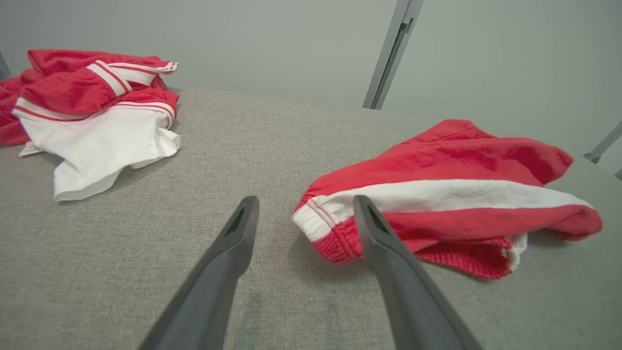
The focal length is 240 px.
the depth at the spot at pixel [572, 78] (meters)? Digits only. 0.733
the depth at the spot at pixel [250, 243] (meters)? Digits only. 0.088
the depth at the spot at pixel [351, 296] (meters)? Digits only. 0.163
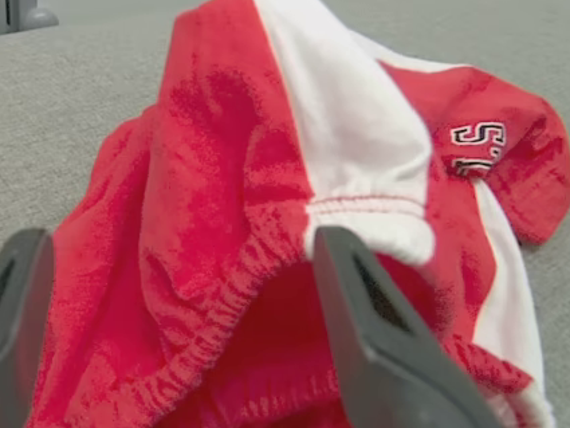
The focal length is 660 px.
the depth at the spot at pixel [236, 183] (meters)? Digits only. 0.150
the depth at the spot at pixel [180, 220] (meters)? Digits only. 0.146
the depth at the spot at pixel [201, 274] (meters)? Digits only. 0.142
